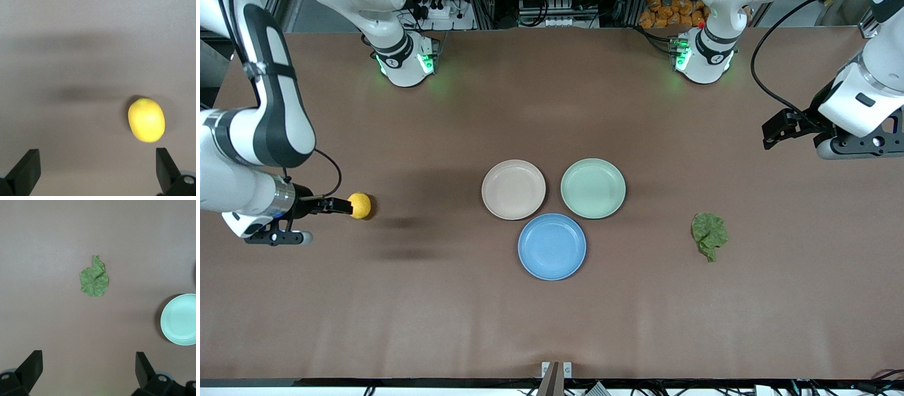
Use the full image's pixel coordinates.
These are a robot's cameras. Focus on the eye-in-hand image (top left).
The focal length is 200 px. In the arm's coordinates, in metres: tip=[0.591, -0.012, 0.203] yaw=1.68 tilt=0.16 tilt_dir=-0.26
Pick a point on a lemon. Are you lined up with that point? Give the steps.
Lemon: pixel (146, 120)
Where the gripper would land: (110, 82)
Offset right in the picture ~ 0.060 m
Offset up in the picture ~ -0.047 m
Picture right, in the arm's axes = (cos(yaw), sin(yaw)) = (cos(1.68), sin(1.68)) = (-0.109, 0.994)
Picture up, in the arm's axes = (-sin(yaw), cos(yaw)) = (-0.994, -0.109)
Move = offset right * picture right + offset up * picture up = 0.060 * (-0.109, 0.994) + (-0.047) * (-0.994, -0.109) = (0.040, 0.065) m
New position = tip + move = (0.591, -0.012) + (0.040, 0.065) = (0.631, 0.053) m
Length of the move = sqrt(0.040**2 + 0.065**2) = 0.076 m
Lined up (within 0.02 m)? 0.076 >= 0.02, so no
